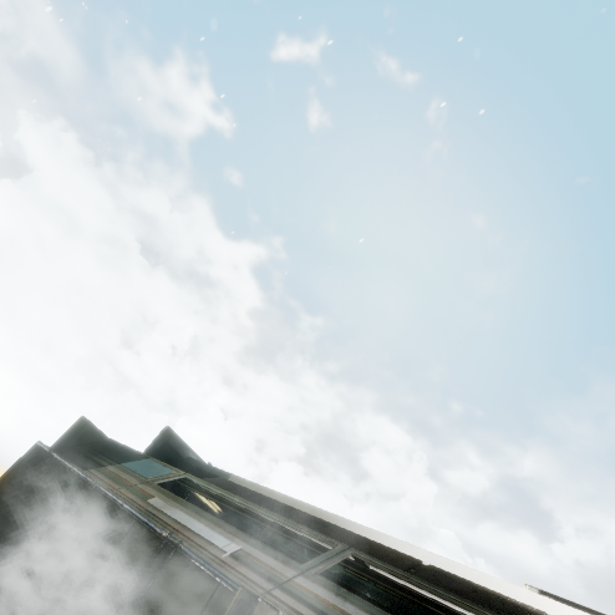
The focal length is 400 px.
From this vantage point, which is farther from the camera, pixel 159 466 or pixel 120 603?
pixel 159 466

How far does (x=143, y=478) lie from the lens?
6.56 m

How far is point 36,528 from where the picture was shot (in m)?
5.66

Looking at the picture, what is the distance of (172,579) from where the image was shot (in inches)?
148

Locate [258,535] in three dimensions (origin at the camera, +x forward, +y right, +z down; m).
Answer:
(10.13, -1.29, 6.01)

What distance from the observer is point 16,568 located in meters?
5.13

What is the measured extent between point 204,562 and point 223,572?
0.96 ft

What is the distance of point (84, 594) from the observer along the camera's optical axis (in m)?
4.17

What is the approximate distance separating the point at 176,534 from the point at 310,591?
1891mm

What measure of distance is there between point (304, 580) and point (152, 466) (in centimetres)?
455

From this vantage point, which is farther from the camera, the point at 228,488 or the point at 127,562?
the point at 228,488

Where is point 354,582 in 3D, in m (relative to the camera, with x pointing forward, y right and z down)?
(7.99, 0.93, 5.67)

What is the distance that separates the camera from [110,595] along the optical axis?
3.98 meters

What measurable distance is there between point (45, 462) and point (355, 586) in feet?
21.5

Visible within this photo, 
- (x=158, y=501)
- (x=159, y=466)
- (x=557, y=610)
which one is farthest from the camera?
(x=159, y=466)

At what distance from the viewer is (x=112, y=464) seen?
23.9 ft

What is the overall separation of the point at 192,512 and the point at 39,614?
6.05 feet

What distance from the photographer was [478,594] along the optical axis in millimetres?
4757

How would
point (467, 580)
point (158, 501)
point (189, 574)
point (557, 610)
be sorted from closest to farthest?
point (189, 574) → point (557, 610) → point (467, 580) → point (158, 501)

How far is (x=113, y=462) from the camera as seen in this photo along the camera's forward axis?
7.45 m

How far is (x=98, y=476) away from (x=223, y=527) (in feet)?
10.2

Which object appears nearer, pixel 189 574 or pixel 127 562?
pixel 189 574

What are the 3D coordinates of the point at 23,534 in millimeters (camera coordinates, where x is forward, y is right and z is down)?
(5704, -4206, 3406)
